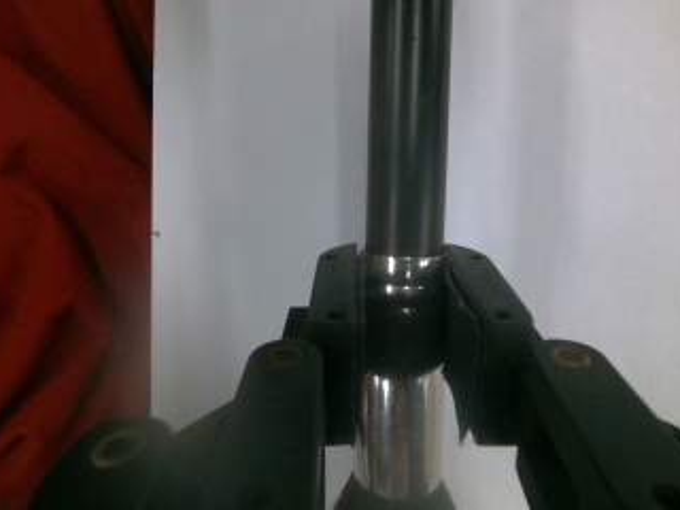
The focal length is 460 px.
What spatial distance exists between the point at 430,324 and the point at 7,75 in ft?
0.691

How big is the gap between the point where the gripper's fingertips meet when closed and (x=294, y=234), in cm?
6.8

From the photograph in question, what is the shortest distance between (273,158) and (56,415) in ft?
0.590

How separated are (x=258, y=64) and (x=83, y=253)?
12.1cm

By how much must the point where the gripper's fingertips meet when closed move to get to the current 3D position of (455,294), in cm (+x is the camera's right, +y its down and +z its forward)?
(0.7, 0.0, -3.3)

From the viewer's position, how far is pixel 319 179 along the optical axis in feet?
0.556

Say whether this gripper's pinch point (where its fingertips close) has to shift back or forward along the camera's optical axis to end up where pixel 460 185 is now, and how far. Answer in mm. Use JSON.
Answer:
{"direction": "forward", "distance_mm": 49}

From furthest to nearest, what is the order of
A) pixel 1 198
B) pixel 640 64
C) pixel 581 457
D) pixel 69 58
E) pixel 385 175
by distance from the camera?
pixel 69 58 → pixel 1 198 → pixel 640 64 → pixel 385 175 → pixel 581 457

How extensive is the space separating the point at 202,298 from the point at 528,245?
4.75 inches

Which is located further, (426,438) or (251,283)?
(251,283)

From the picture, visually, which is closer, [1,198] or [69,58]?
[1,198]

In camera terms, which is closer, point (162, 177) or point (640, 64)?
point (640, 64)

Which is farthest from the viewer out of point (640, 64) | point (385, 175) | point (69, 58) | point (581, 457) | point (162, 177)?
point (69, 58)

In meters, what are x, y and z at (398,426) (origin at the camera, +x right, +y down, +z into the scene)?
(0.012, 0.034, 0.090)

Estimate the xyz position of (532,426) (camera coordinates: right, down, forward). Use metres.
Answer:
(0.026, 0.023, 0.061)

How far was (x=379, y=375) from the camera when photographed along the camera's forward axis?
0.090 meters

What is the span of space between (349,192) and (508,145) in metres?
0.058

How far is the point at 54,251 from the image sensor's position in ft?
0.673

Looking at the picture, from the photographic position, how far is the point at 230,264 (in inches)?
6.92

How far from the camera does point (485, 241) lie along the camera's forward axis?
0.160 m

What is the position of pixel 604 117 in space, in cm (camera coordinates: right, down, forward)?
(8.9, -4.6, 15.2)

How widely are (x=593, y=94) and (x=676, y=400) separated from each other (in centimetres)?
10.7

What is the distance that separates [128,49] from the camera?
22.8cm

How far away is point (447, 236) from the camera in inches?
6.37

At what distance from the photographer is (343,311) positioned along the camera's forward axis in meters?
0.072

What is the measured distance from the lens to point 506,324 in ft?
0.222

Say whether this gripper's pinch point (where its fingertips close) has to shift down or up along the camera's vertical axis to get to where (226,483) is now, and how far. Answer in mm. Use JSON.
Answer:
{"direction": "down", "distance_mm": 17}
